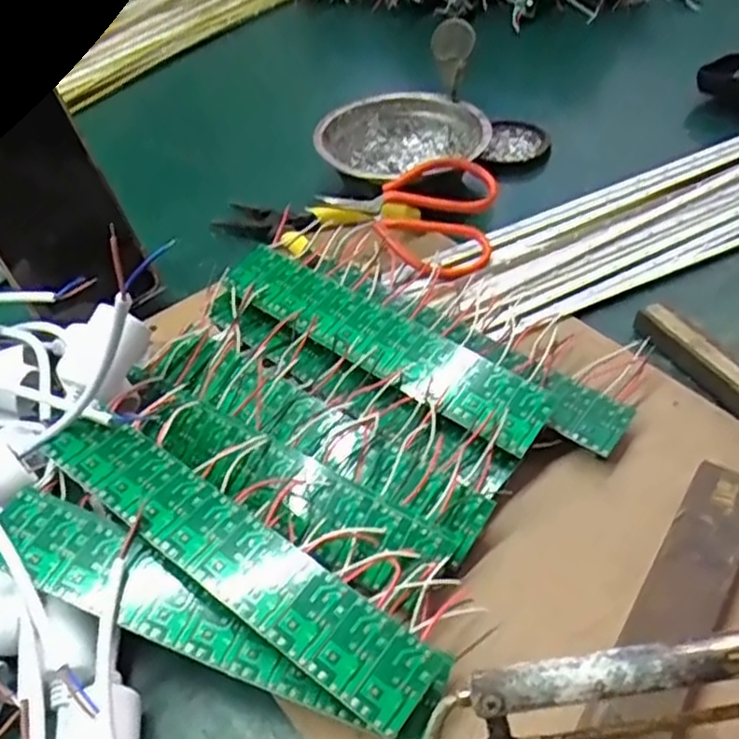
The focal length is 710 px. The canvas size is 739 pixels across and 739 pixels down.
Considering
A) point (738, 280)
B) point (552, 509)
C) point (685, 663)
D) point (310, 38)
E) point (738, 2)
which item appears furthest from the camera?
point (310, 38)

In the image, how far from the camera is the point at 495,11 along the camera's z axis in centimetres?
71.6

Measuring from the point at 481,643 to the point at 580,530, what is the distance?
7.5 centimetres

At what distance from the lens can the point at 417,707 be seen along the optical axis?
27.6 cm

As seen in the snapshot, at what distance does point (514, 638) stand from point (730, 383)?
0.592 feet

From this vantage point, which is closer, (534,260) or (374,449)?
(374,449)

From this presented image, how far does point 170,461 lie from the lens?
13.12 inches

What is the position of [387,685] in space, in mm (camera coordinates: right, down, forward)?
(7, 119, 270)

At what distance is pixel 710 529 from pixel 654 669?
0.440 feet

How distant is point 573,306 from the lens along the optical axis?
17.14 inches

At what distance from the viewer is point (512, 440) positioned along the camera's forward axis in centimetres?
35.1

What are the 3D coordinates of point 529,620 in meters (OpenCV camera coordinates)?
(0.070, 0.109, 0.311)

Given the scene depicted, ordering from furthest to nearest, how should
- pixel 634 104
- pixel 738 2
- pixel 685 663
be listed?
pixel 634 104, pixel 738 2, pixel 685 663

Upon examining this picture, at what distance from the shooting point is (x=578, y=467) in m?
0.363

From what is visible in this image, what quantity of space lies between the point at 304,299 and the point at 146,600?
0.187 meters

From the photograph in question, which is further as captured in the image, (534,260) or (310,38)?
(310,38)

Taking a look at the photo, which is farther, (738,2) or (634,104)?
(634,104)

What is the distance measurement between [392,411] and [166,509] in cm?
12.5

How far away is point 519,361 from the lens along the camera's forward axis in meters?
0.393

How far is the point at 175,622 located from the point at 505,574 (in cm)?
14.4

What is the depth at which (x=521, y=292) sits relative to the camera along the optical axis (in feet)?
1.466

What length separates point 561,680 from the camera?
8.11 inches

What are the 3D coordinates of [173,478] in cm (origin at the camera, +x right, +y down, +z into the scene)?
(-9.0, 5.0, 32.6)
